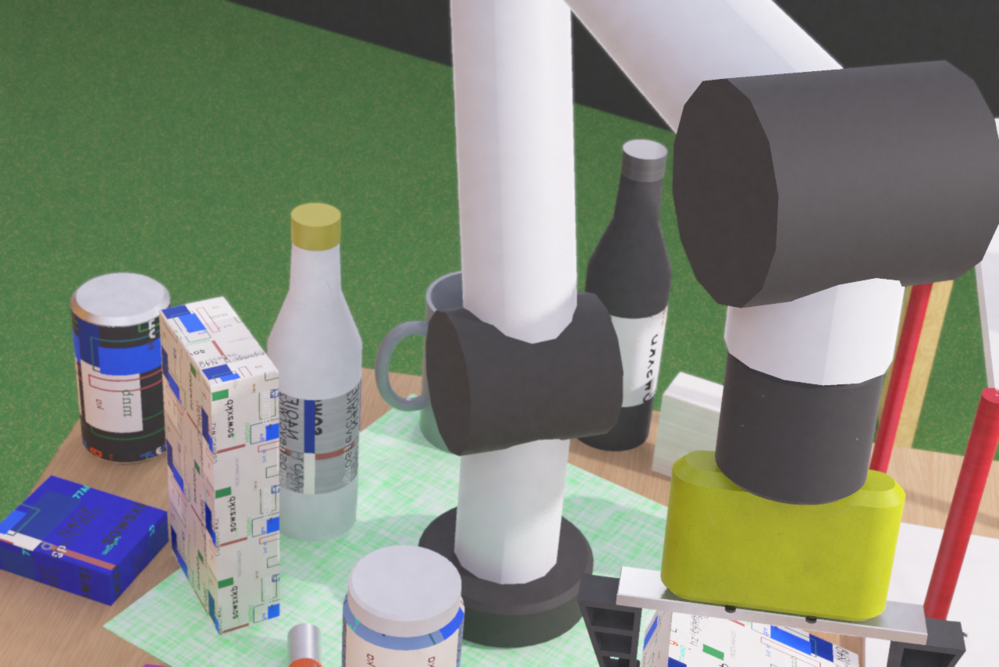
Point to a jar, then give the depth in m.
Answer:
(403,611), 0.847 m

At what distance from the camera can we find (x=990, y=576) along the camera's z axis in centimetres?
108.5

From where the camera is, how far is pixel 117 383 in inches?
43.19

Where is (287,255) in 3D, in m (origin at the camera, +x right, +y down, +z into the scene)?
(-0.416, -0.153, 3.185)

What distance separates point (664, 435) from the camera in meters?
1.154

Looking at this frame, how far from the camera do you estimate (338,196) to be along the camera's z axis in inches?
134.16

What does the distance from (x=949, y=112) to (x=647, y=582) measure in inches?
9.48

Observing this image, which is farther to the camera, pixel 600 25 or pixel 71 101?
pixel 71 101

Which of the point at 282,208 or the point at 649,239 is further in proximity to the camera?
the point at 282,208

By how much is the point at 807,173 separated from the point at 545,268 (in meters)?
0.356

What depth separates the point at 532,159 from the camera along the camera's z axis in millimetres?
895

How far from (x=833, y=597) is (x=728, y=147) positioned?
0.203 meters

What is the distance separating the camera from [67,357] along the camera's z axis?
283.6 cm

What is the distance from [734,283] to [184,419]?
0.457 metres

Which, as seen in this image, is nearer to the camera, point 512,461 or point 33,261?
point 512,461

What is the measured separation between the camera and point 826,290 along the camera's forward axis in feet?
1.975

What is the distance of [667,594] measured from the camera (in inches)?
27.36

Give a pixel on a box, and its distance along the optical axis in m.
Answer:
(222,462), 0.931 m

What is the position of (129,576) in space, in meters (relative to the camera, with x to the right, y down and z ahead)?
(-0.235, 0.155, 1.031)
